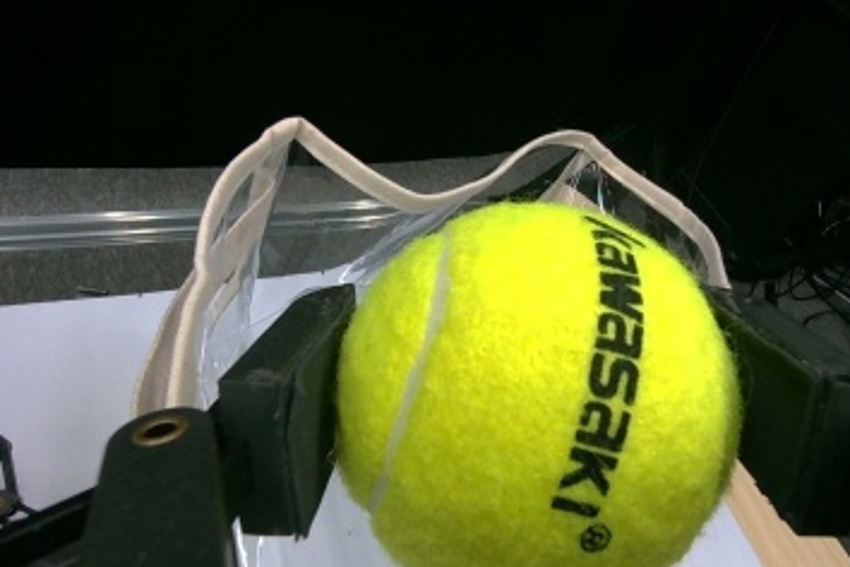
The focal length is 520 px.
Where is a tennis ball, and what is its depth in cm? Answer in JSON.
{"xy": [541, 395], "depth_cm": 6.6}
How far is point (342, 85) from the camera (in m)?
1.033
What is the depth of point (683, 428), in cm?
6.8
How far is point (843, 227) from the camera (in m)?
1.692
